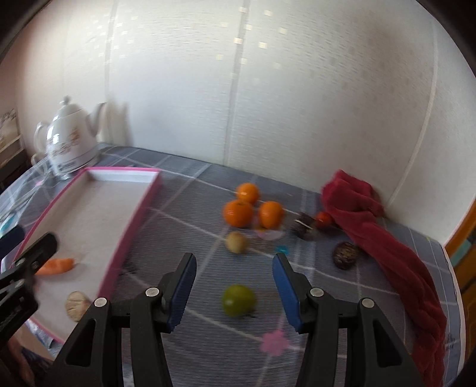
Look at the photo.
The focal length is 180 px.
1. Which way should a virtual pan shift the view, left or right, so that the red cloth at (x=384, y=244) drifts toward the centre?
Right.
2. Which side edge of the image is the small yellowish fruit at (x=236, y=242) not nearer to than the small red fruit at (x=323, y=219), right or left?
Right.
